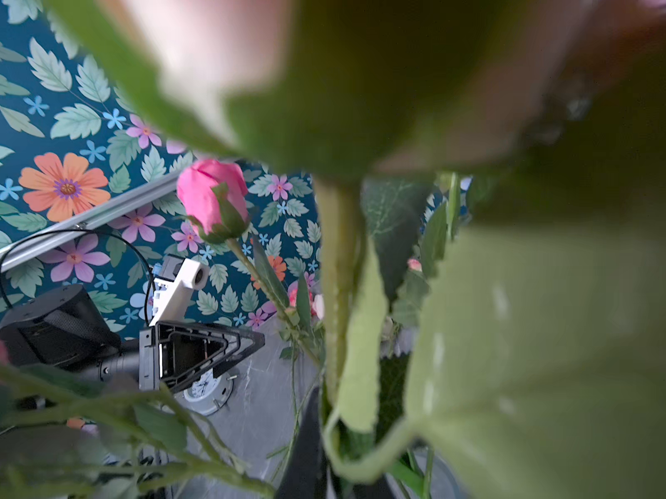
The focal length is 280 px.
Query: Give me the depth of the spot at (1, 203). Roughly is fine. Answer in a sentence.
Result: I'd say 45 cm.
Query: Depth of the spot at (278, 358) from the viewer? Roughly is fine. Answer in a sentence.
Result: That's 63 cm.
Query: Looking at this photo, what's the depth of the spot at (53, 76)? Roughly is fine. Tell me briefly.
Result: About 45 cm from the camera.
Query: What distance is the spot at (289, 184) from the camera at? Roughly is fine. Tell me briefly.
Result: Roughly 75 cm.
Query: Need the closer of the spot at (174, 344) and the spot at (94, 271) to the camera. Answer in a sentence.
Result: The spot at (174, 344) is nearer.
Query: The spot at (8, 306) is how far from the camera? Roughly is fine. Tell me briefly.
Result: 48 cm from the camera.
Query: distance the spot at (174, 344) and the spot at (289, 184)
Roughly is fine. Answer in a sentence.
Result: That's roughly 54 cm.
